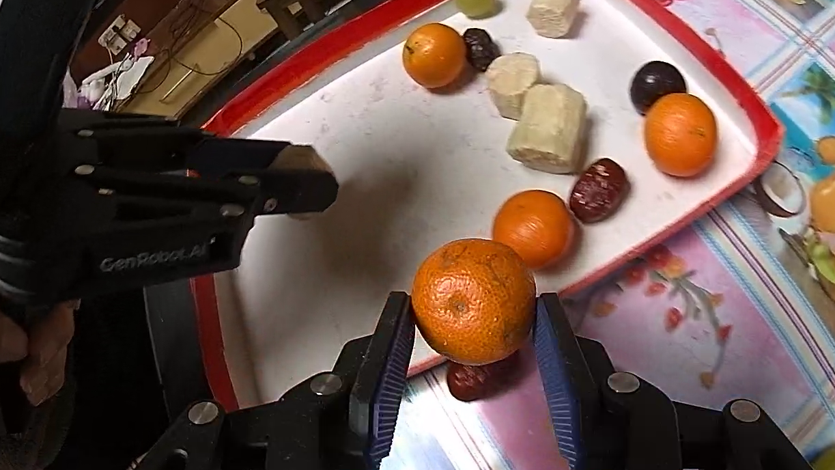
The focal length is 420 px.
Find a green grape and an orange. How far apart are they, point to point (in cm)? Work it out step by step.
Green grape: pixel (476, 1), depth ≈ 24.8 cm
Orange: pixel (472, 294), depth ≈ 10.8 cm
Difference across the image ≈ 14.9 cm
Depth difference = 24.8 - 10.8 = 14.0 cm
Total distance = √(difference across the image² + depth difference²) = √(14.9² + 14.0²) = 20.4 cm
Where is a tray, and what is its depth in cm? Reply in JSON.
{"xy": [423, 168], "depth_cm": 21.9}
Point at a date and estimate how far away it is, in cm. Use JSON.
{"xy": [601, 186], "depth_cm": 17.4}
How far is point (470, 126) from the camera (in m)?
0.223
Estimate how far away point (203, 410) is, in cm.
6.0
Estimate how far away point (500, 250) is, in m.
0.116
